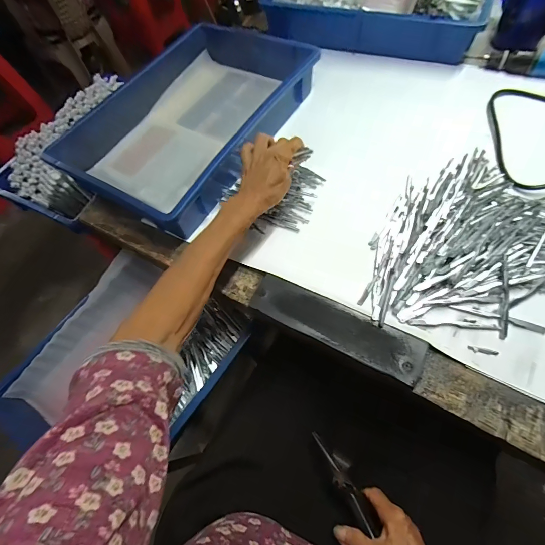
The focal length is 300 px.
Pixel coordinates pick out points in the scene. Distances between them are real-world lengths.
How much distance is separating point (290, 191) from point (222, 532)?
413mm

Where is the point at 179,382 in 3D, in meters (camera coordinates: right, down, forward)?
(-0.080, 0.095, 0.261)

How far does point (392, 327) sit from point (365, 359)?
0.172ft

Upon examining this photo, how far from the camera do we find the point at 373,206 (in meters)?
0.46

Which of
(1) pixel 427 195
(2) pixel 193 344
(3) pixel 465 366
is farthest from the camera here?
(2) pixel 193 344

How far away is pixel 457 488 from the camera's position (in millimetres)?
425

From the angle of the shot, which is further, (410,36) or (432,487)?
(410,36)

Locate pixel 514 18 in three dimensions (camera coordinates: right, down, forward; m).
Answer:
(0.454, -0.476, 0.566)

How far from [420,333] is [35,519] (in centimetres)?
36.5

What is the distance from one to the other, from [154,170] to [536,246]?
1.897ft

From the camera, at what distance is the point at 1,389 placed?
19.84 inches

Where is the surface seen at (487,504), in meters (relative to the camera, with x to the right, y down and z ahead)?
(0.284, 0.307, 0.399)

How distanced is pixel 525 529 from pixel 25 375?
3.854 feet

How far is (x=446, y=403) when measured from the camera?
329 mm

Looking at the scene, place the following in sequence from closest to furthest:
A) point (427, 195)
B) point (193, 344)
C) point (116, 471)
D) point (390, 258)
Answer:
point (116, 471), point (390, 258), point (427, 195), point (193, 344)

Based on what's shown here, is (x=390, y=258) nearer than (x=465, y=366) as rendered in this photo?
No

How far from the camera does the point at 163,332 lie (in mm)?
270

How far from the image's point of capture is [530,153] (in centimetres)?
48.8

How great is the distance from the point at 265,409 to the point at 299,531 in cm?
16.5

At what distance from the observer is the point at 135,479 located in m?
0.19

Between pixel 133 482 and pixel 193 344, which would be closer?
pixel 133 482

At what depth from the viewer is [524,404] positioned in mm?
324

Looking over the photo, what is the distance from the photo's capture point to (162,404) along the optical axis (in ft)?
0.72
